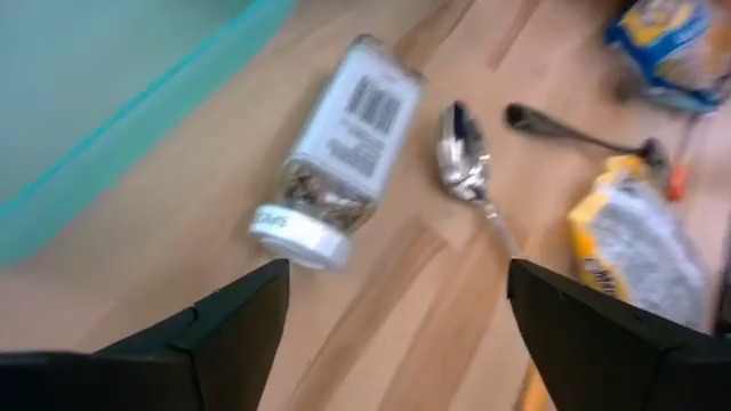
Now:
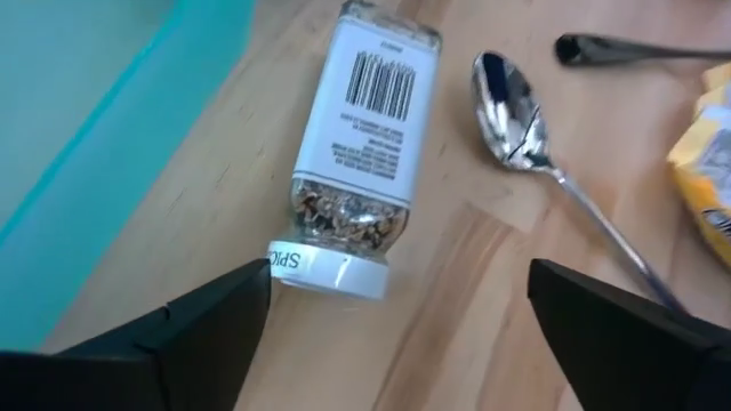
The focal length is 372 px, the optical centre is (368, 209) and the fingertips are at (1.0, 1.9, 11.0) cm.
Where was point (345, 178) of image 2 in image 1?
[337, 167]
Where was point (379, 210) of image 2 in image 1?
[357, 198]
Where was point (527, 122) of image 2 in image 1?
[474, 161]
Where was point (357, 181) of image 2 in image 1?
[345, 172]
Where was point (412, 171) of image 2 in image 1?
[386, 175]
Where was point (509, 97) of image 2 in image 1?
[467, 137]
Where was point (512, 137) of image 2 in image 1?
[463, 169]
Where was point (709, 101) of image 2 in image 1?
[605, 179]
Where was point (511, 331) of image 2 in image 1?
[431, 324]
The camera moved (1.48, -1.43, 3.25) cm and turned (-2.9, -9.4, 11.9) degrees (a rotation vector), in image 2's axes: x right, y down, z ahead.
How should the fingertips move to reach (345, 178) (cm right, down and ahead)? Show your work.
Match in image 1: (337, 167)
Lens distortion: small
Corrected for the turn = (337, 167) rotated by (2.9, 9.4, -11.9) degrees = (388, 149)
Disparity in x = 388 − 345 = 43 px
Pixels from centre = 388 − 368 = 20 px
Depth = (focal length × move right − pixels from centre × move ahead) ÷ disparity = (372 × 1.48 − 20 × 3.25) ÷ 43 = (550.56 − 65) ÷ 43 = 485.56 ÷ 43 = 11.3 cm
Right of the camera = (x − centre x) × depth ÷ focal length = (345 − 368) × 11.3 ÷ 372 = -0.7 cm
Down from the camera = (y − centre y) × depth ÷ focal length = (178 − 209) × 11.3 ÷ 372 = -0.9 cm
From the fingertips = (right, down, depth) − fingertips = (-0.7, -0.9, 11.3) − (1.0, 1.9, 11.0) = (-1.7, -2.8, 0.3) cm
Would closing now pinch that exact spot? no
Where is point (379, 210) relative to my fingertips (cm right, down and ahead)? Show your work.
Match in image 1: (357, 198)
Lens distortion: small
Corrected for the turn = (357, 198) rotated by (2.9, 9.4, -11.9) degrees = (414, 175)
Disparity in x = 414 − 379 = 35 px
Pixels from centre = 414 − 368 = 46 px
Depth = (focal length × move right − pixels from centre × move ahead) ÷ disparity = (372 × 1.48 − 46 × 3.25) ÷ 35 = (550.56 − 149.5) ÷ 35 = 401.06 ÷ 35 = 11.5 cm
Right of the camera = (x − centre x) × depth ÷ focal length = (379 − 368) × 11.5 ÷ 372 = 0.3 cm
Down from the camera = (y − centre y) × depth ÷ focal length = (210 − 209) × 11.5 ÷ 372 = 0.0 cm
From the fingertips = (right, down, depth) − fingertips = (0.3, 0.0, 11.5) − (1.0, 1.9, 11.0) = (-0.7, -1.9, 0.5) cm
Would closing now pinch that exact spot? maybe
